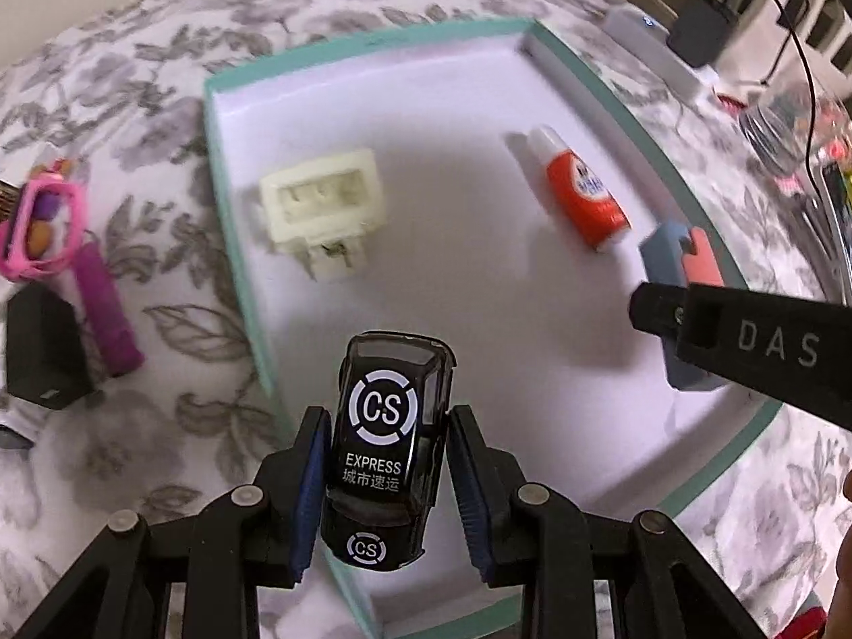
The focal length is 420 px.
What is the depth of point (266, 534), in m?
0.069
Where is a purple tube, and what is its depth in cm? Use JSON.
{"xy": [114, 333], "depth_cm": 16.6}
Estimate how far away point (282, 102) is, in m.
0.225
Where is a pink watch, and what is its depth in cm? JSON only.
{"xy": [73, 193], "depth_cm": 18.8}
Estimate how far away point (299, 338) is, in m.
0.174
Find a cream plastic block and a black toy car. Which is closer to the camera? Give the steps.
Cream plastic block: pixel (327, 202), depth ≈ 17.0 cm
Black toy car: pixel (384, 471), depth ≈ 9.8 cm
Depths: 9.8 < 17.0
Closer to the camera: black toy car
